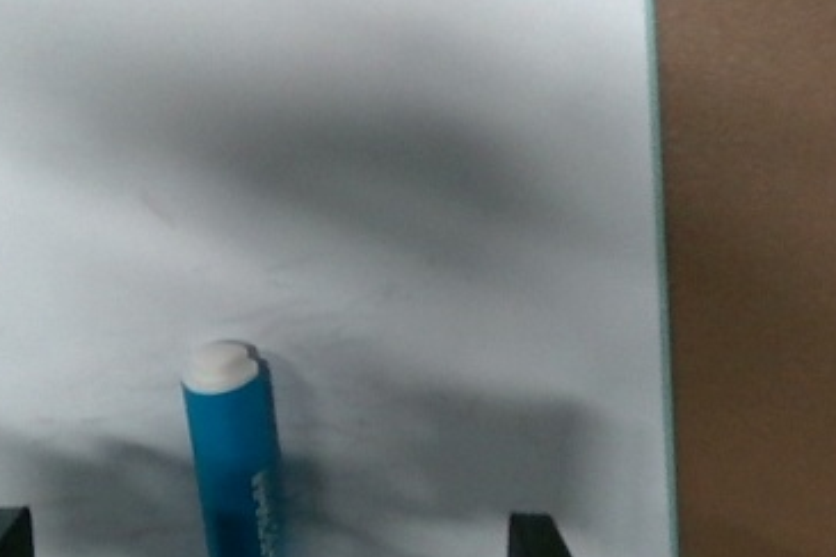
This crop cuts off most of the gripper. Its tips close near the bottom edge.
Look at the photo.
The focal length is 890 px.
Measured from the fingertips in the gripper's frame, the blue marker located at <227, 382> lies 0.010 m left, 0.027 m up and 0.013 m forward.
